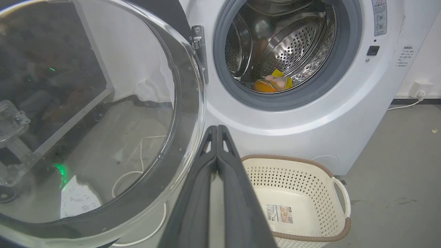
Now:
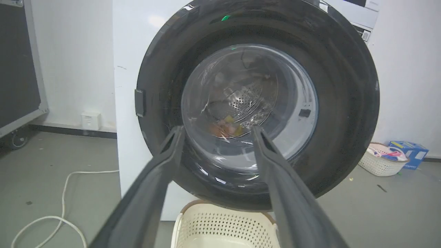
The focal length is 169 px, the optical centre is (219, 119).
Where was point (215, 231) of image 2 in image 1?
[270, 183]
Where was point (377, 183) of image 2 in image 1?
out of view
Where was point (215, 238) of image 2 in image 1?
[270, 189]
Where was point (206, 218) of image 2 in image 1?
[259, 171]
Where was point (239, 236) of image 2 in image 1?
[294, 188]
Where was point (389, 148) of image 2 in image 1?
out of view
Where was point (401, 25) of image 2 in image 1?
out of view
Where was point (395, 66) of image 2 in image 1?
out of view
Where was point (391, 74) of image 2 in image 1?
out of view
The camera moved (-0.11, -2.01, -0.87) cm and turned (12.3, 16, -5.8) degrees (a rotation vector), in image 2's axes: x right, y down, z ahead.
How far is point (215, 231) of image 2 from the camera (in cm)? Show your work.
Match in image 1: (270, 183)
Lens distortion: small
Corrected for the turn = (270, 183) rotated by (-12.3, -16, 5.8) degrees = (215, 228)
Parallax in y = 228 − 231 = -3 px, too small to triangulate
Estimated depth ≈ 59.2 cm
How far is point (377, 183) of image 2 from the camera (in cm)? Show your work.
Match in image 1: out of view, so can't triangulate
Estimated depth ≈ 105.6 cm
